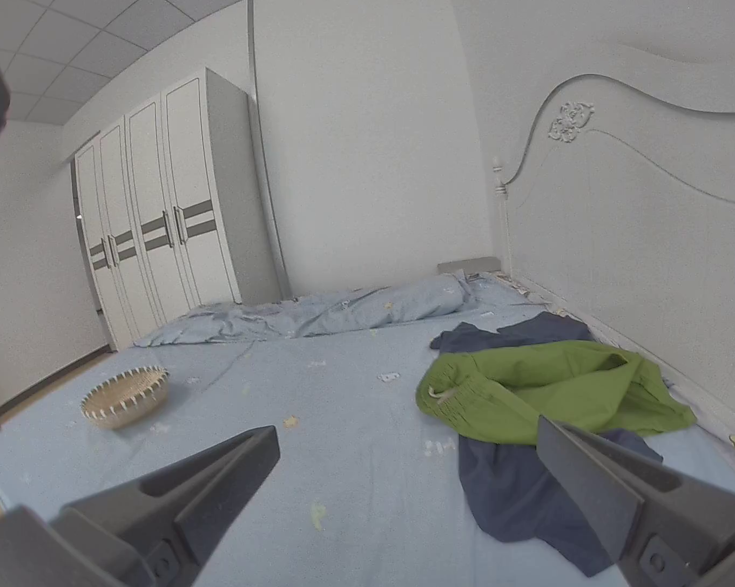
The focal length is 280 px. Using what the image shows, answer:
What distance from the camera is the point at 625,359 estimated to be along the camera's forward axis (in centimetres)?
34.2

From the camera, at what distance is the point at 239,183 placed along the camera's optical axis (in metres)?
1.718

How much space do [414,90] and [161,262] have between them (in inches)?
81.16

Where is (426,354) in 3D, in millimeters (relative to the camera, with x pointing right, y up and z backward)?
(149, -156, -697)

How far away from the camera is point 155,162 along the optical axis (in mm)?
1509

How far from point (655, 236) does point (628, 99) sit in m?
0.260

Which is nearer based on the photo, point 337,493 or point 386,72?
point 337,493

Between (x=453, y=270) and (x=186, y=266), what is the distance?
1679mm

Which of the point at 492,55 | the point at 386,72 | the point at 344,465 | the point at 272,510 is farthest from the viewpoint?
the point at 386,72

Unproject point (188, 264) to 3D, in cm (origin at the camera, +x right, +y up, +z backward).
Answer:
(-115.0, 18.0, -164.7)

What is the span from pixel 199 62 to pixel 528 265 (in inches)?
112.53

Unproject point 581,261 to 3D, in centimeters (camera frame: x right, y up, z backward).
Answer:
(56.2, 8.5, -60.7)

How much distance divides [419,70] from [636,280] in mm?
1913

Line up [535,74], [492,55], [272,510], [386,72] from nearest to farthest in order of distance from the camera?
[272,510] < [535,74] < [492,55] < [386,72]

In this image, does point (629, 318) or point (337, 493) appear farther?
point (629, 318)

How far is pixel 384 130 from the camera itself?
1.737 metres

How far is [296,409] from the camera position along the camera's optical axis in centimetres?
57.0

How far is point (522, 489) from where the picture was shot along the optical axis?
26.6 centimetres

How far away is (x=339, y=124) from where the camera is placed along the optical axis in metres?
1.773

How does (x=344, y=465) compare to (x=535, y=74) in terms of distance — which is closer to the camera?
(x=344, y=465)

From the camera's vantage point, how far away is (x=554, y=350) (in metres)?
0.438

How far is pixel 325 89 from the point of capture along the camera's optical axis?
1.714m

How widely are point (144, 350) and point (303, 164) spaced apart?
1520 millimetres
